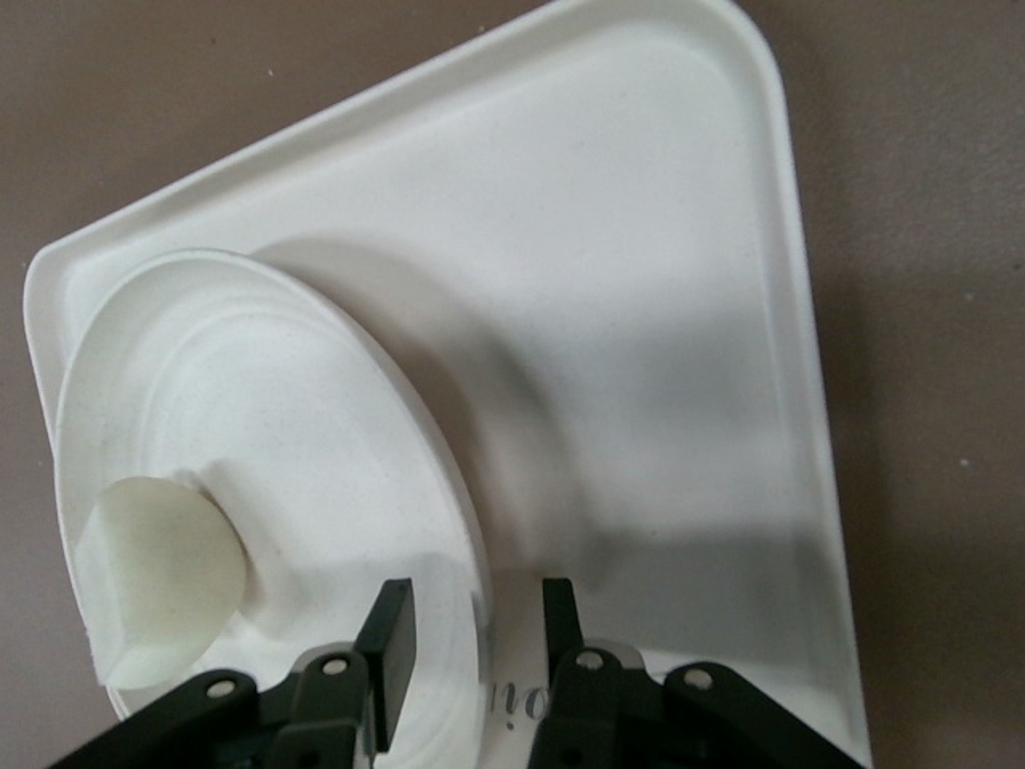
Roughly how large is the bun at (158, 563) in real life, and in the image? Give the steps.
Physical size ≈ 6.4 cm
Edges: (139, 478), (183, 670)
Size in the image = √((183 - 139)² + (670 - 478)²) = 197 px
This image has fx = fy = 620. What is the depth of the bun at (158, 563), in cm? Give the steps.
Depth = focal length × physical size / size in the image = 620 × 6.4 / 197 = 20.1 cm
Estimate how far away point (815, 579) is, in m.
0.133
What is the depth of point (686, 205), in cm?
13.5
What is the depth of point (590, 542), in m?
0.159
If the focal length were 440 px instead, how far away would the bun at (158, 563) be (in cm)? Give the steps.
Depth = focal length × physical size / size in the image = 440 × 6.4 / 197 = 14.3 cm
